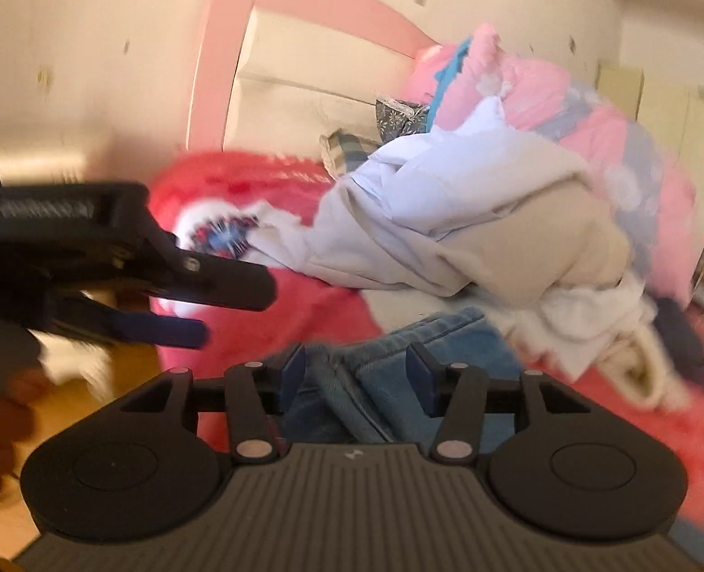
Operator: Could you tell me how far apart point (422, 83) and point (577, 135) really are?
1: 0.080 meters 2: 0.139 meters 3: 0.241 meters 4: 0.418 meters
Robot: 4: 0.418 meters
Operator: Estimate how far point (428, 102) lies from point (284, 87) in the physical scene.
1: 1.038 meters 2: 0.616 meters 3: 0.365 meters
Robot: 3: 0.365 meters
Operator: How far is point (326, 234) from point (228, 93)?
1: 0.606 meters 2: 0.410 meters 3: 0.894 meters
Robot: 1: 0.606 meters
